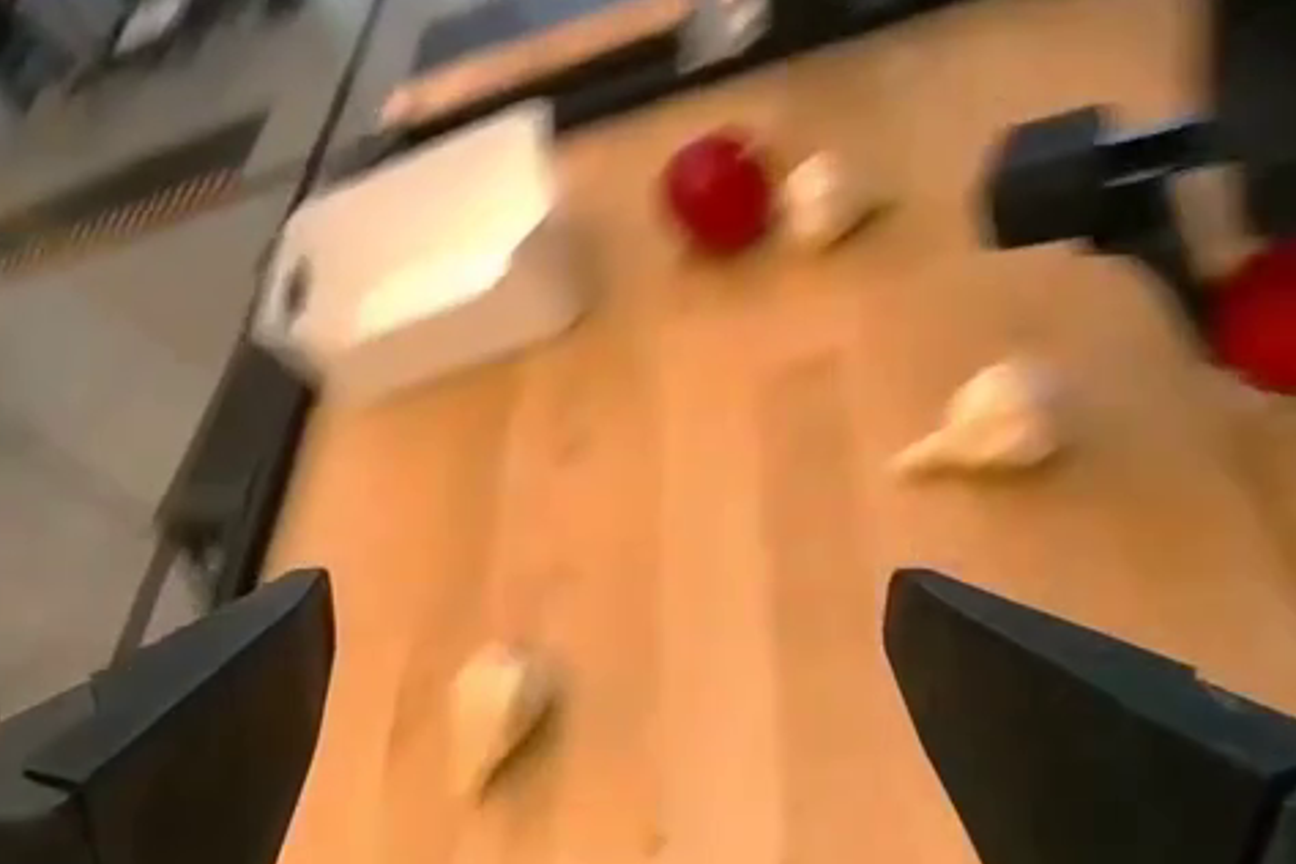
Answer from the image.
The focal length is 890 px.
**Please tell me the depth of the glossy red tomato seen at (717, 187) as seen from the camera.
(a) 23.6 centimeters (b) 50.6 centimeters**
b

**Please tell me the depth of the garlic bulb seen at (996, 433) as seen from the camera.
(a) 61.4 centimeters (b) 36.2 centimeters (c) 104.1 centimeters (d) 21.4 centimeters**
b

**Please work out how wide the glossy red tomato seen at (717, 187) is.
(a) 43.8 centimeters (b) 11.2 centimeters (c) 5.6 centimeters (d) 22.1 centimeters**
c

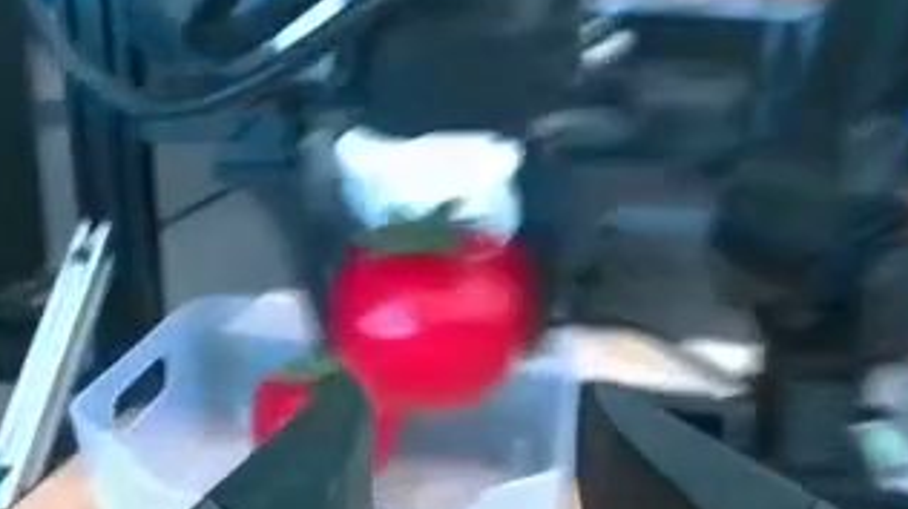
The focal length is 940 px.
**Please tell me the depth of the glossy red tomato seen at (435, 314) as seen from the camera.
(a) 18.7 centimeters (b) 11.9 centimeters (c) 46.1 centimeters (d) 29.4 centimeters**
d

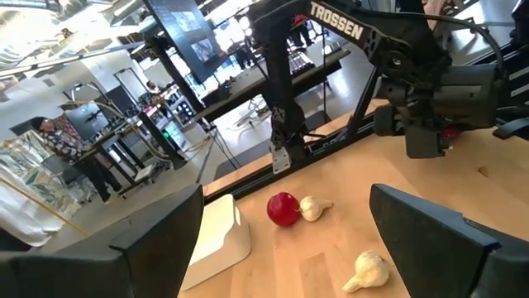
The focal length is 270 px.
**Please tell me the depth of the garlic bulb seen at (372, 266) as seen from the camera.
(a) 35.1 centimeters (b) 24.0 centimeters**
a

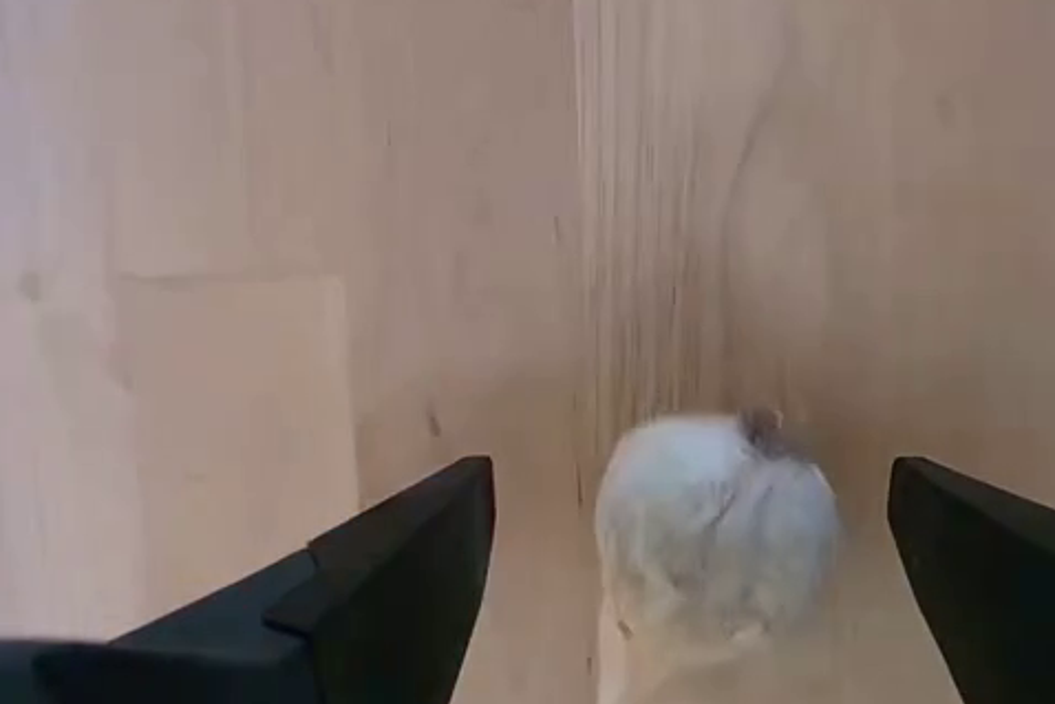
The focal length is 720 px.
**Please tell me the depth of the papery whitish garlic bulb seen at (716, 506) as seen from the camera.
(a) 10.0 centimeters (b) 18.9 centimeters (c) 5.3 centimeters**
a

